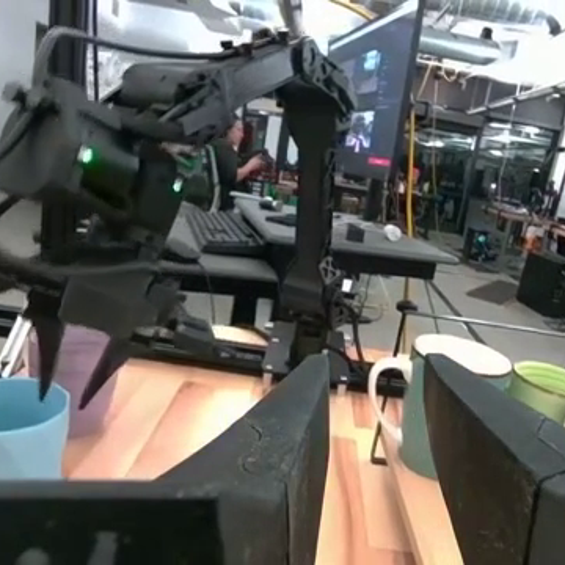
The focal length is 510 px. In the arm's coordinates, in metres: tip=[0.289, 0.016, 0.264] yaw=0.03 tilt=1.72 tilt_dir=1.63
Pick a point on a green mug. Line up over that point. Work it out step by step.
Green mug: at (411, 433)
Going straight down, the gripper lands: below the image
Error right in the image ≈ 0.105 m
Error up in the image ≈ 0.363 m
Image right, in the arm's axes = (cos(yaw), sin(yaw)) = (cos(0.03), sin(0.03)) = (1.000, 0.030)
Image up, in the arm's axes = (-sin(yaw), cos(yaw)) = (-0.030, 1.000)
Move = error right × image right + error up × image up = 0.105 × (1.000, 0.030) + 0.363 × (-0.030, 1.000) = (0.094, 0.366) m
Goal = tip + move = (0.289, 0.016) + (0.094, 0.366) = (0.383, 0.382) m
Distance to move = √(0.094² + 0.366²) = 0.378 m
Lined up before moving (within 0.02 m)? 0.378 ≥ 0.02, so no
